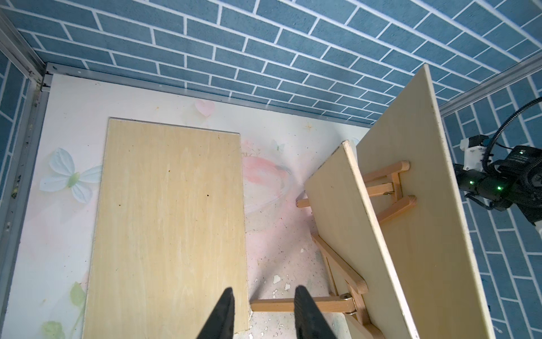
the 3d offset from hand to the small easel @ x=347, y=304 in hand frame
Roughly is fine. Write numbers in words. right by thirteen centimetres; down by twenty-one centimetres; forward by twelve centimetres
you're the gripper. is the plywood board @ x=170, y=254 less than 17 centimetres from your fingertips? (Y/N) N
